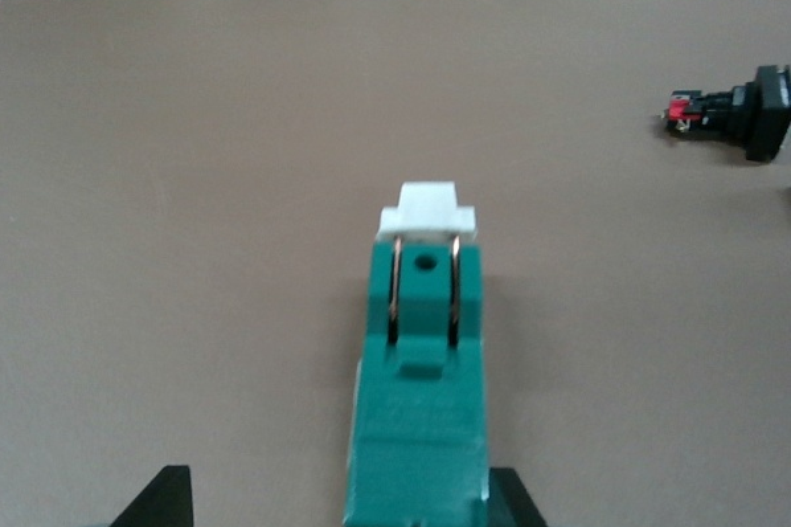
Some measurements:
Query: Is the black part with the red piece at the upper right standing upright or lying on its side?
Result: It is lying on its side.
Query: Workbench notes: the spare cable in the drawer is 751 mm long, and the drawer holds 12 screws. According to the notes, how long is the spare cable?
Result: 751 mm
Query: Which gripper-frame move puts the fingers right at the spot at (423, 417)?
Result: To get to the spot at (423, 417): 2.7 cm to the right, 2.5 cm up and 0.5 cm forward.
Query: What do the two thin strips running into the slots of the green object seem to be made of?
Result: Copper or a similar metal
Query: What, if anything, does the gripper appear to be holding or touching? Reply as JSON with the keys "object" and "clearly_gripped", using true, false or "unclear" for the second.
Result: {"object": "green object with a white end", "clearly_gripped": "unclear"}
Query: How far are the gripper fingertips from the white lever at (429, 212)?
Result: Something like 11.2 cm.
